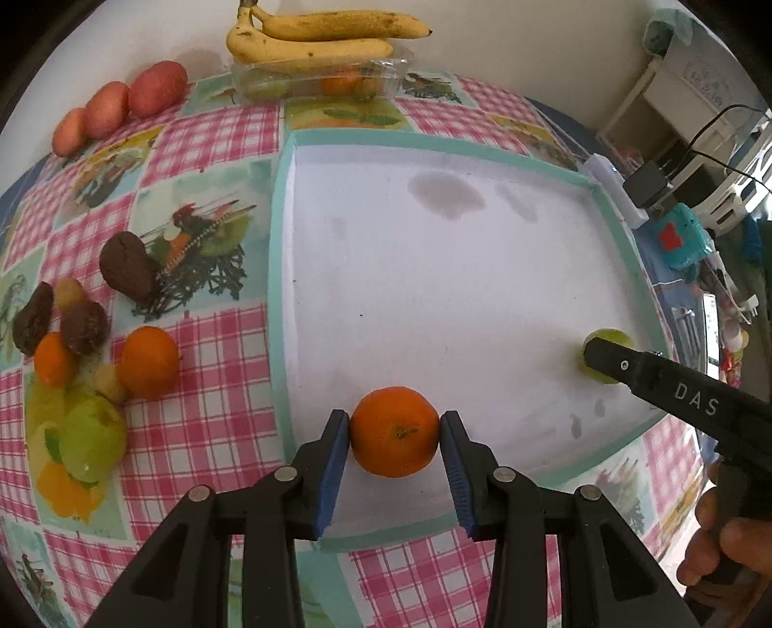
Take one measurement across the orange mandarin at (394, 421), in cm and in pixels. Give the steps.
Actual size ~ 3.7 cm
Edges: (394, 386), (394, 478)
Size in pixels = 478 - 386 = 92 px
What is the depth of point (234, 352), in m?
0.137
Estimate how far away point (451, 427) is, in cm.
10.3
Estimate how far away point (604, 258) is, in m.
0.223
